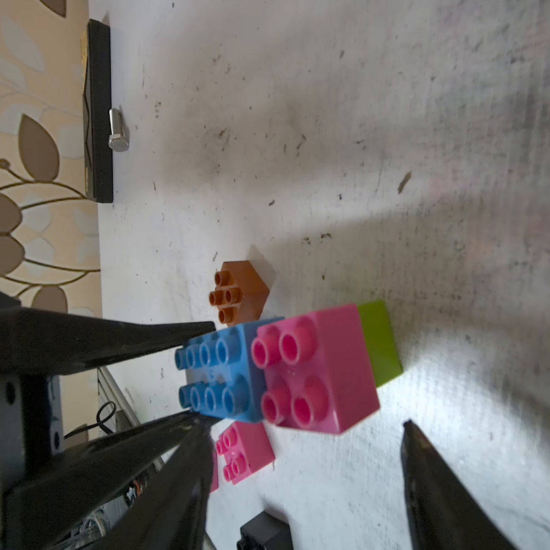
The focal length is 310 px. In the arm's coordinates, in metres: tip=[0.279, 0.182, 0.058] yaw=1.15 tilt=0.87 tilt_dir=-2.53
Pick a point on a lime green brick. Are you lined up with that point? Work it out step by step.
Lime green brick: at (380, 343)
Going straight down, the gripper lands at: (397, 390)
Error right in the image ≈ -0.004 m
Error up in the image ≈ 0.020 m
Image right, in the arm's axes = (cos(yaw), sin(yaw)) = (cos(1.15), sin(1.15)) = (0.408, 0.913)
Image up, in the arm's axes = (-sin(yaw), cos(yaw)) = (-0.913, 0.408)
Move = error right × image right + error up × image up = -0.004 × (0.408, 0.913) + 0.020 × (-0.913, 0.408) = (-0.020, 0.005) m
Target = tip + move = (0.279, 0.182) + (-0.020, 0.005) = (0.259, 0.187) m
Length of the move = √((-0.020)² + 0.005²) = 0.021 m
Lined up (within 0.02 m)? 0.021 ≥ 0.02, so no
